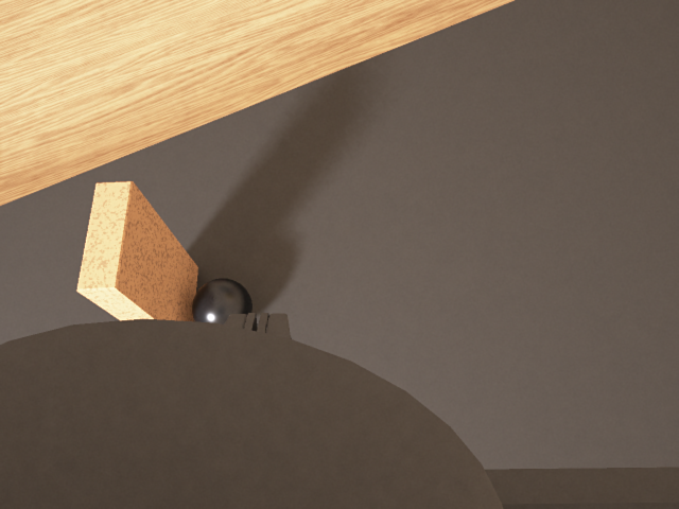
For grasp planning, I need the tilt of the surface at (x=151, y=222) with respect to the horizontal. 90 deg
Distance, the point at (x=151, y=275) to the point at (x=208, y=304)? 4.9 cm
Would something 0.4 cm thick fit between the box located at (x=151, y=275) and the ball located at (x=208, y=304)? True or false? true
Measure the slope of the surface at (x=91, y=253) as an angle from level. 0 deg
